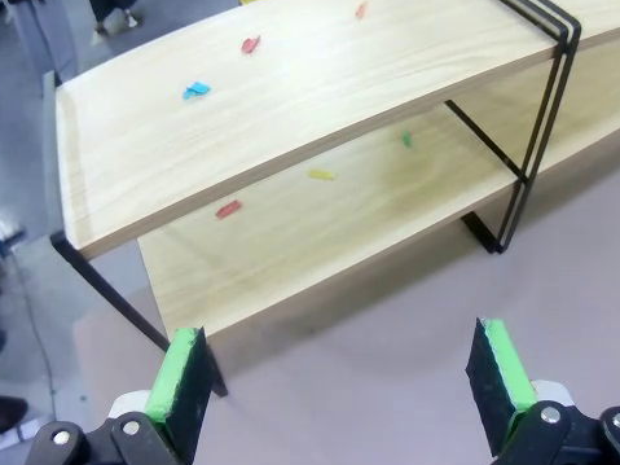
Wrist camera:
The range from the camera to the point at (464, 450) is 48.0 cm.
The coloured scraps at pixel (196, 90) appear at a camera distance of 33.3 cm.
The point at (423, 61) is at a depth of 32.4 cm.
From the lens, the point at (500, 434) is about 10.3 cm away.
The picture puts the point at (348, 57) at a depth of 33.6 cm.
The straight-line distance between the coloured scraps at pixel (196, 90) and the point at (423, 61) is 17.1 cm.
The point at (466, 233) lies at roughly 63.1 cm from the camera.
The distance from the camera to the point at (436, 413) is 50.9 cm.
